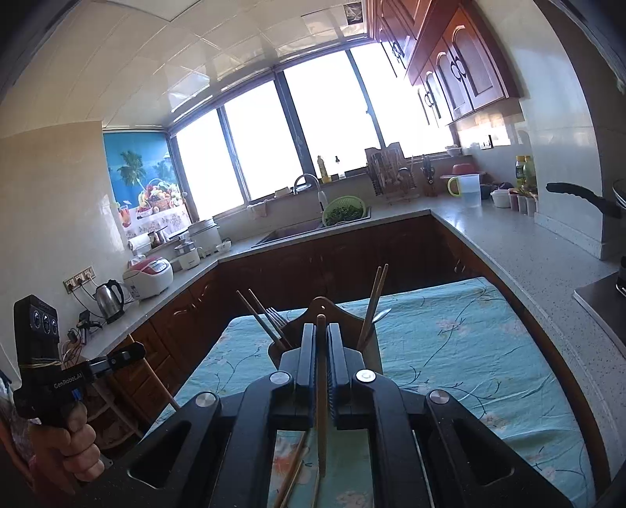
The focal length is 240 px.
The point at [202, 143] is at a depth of 6.1 feet.
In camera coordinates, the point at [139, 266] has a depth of 3.5 feet.
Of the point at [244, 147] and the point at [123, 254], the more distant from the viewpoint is the point at [244, 147].
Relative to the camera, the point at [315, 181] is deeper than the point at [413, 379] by 4.3 feet.
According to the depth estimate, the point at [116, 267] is 3.8 feet from the camera.
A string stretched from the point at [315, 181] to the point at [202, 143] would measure 4.0 feet.
